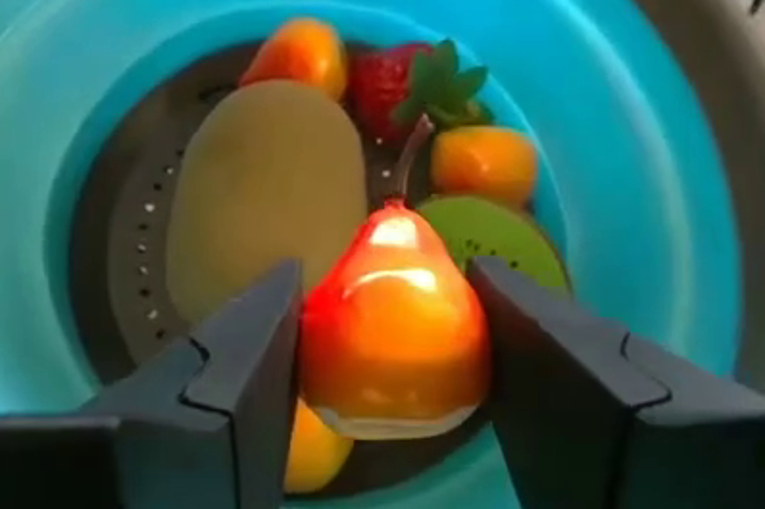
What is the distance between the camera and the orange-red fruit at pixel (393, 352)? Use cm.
Around 8.3 cm.
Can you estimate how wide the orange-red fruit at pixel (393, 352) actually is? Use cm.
Around 2.8 cm.
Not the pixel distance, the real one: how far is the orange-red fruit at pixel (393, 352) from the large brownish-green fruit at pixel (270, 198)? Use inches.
Around 2.8 in.
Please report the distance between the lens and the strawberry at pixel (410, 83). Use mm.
Around 180 mm.
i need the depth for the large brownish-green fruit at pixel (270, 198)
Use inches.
Around 5.8 in.
